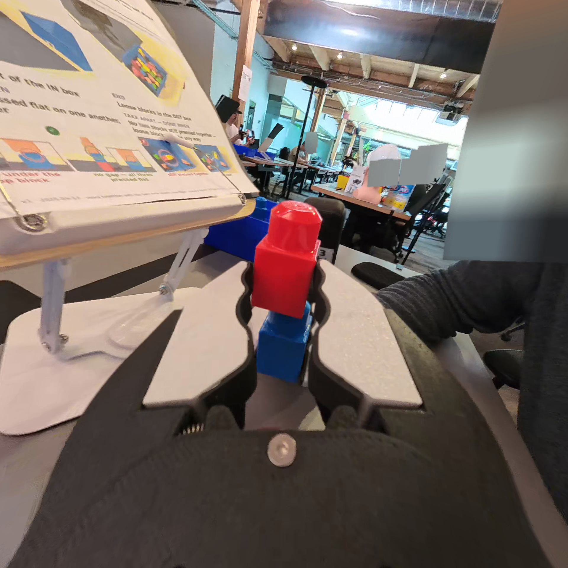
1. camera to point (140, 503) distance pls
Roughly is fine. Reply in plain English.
Estimated at 0.04 m.
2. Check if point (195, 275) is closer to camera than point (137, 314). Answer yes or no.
no
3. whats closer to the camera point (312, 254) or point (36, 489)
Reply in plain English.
The nearer one is point (312, 254).
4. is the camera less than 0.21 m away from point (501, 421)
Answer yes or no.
no
